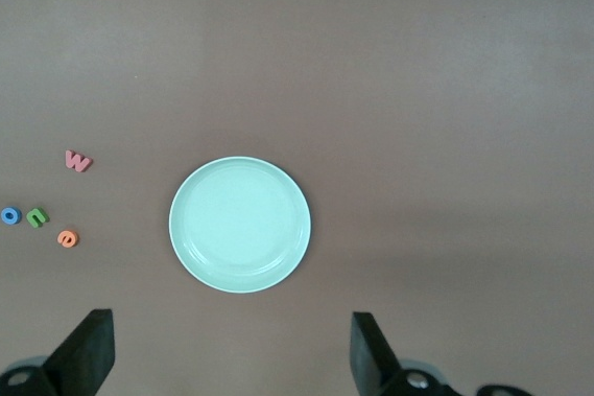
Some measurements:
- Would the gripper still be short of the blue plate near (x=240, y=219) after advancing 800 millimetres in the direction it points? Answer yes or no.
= No.
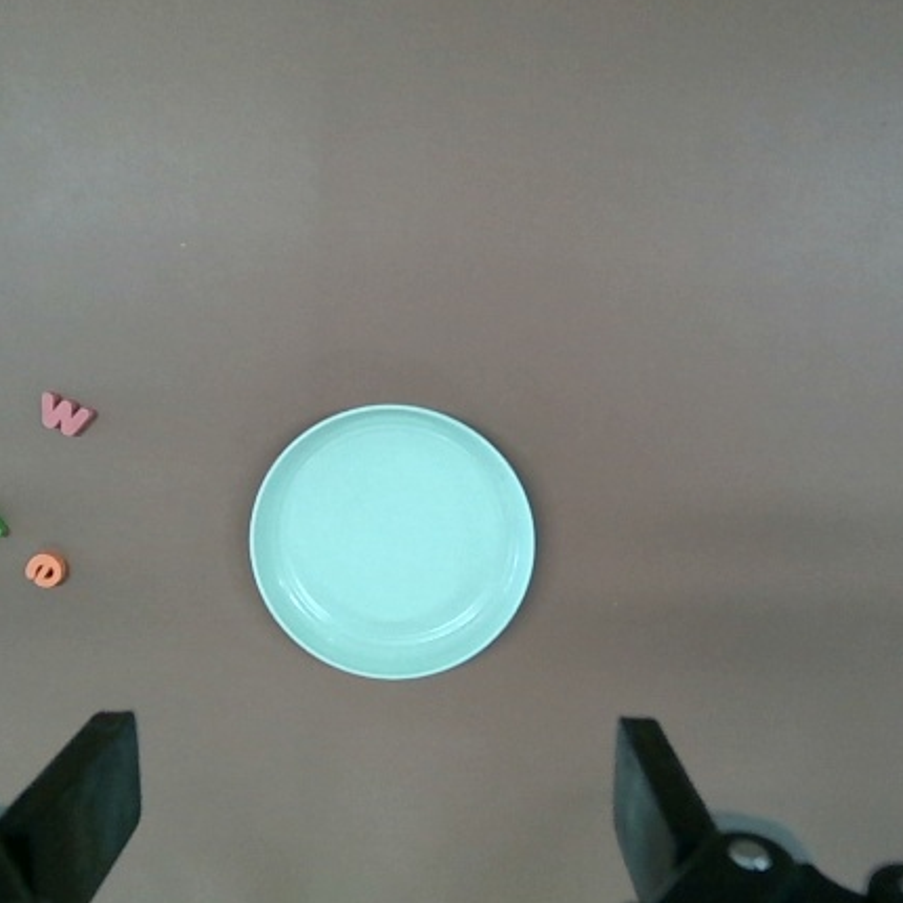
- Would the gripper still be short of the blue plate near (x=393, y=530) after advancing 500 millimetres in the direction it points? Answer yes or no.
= No.
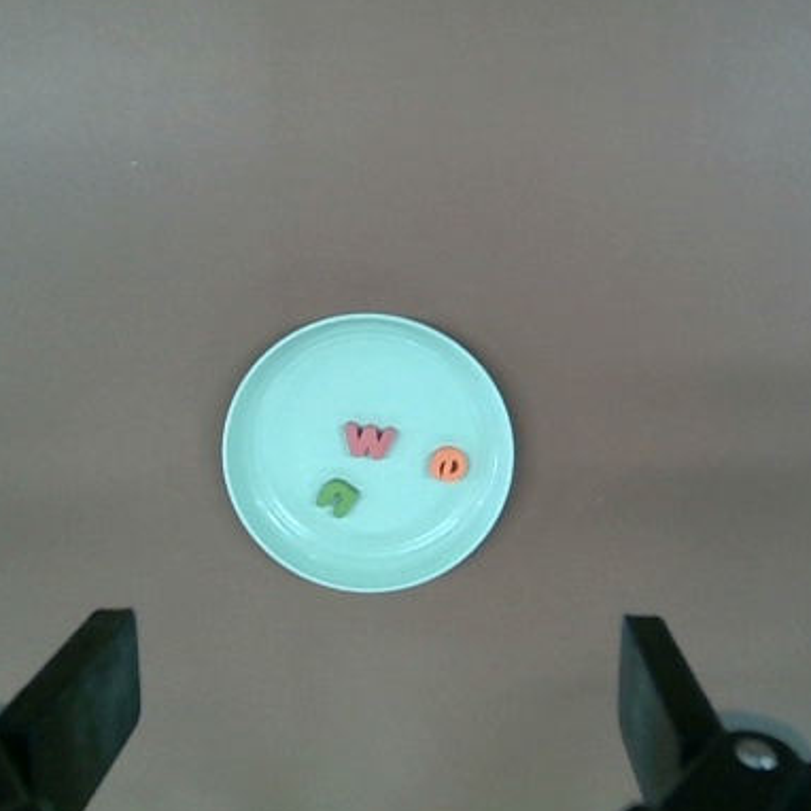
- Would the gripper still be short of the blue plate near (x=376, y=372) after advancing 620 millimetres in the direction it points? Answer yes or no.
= No.
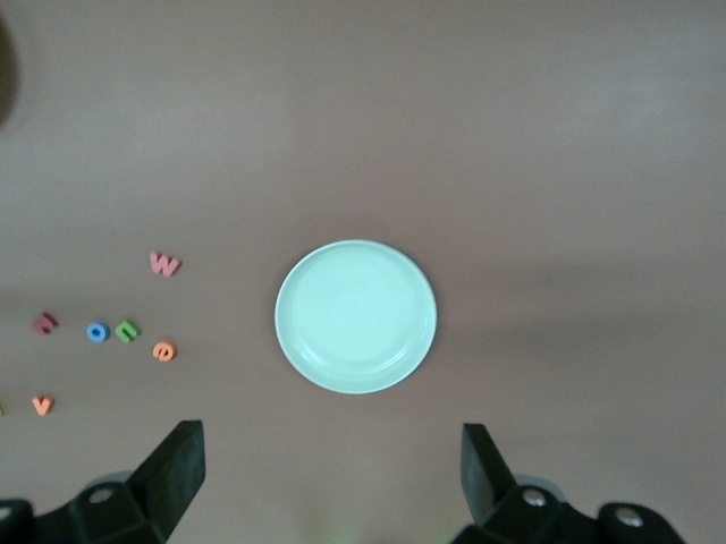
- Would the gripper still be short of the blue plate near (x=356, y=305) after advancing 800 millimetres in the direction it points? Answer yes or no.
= No.
